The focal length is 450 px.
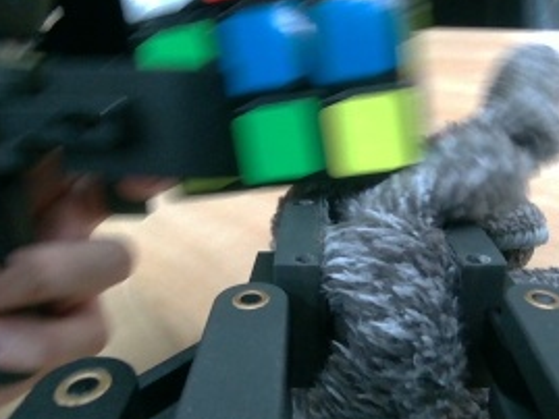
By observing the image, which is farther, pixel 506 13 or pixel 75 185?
pixel 506 13

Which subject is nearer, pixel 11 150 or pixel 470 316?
pixel 470 316

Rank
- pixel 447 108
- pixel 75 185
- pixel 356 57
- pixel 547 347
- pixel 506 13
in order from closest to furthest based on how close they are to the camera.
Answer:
pixel 547 347 < pixel 356 57 < pixel 75 185 < pixel 447 108 < pixel 506 13

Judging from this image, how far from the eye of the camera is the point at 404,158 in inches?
3.39

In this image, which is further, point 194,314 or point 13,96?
point 194,314

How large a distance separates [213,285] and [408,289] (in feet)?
0.740

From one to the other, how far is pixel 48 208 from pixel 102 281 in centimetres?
3.6

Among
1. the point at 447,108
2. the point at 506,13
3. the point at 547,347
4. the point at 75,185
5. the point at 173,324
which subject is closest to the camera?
the point at 547,347

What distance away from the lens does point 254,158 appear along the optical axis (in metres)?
0.093

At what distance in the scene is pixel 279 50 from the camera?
8.5 centimetres

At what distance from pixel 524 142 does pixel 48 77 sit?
3.76 inches

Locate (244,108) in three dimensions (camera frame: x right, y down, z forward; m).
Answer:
(-0.007, -0.020, 0.091)

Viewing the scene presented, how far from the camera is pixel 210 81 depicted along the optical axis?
0.088 m

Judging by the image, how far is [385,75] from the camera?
8.3cm

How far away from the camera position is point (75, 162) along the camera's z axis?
3.79 inches

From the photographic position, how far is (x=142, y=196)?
16.3cm

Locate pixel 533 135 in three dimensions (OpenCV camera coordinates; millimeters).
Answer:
(49, -14, 82)

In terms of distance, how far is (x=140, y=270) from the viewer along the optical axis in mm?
325

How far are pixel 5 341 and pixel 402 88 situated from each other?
0.482 ft

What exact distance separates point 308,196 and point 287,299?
1.09 inches

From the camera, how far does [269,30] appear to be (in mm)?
84

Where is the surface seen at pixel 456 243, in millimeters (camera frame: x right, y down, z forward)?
(31, 6, 77)

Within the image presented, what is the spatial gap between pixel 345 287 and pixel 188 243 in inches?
10.60
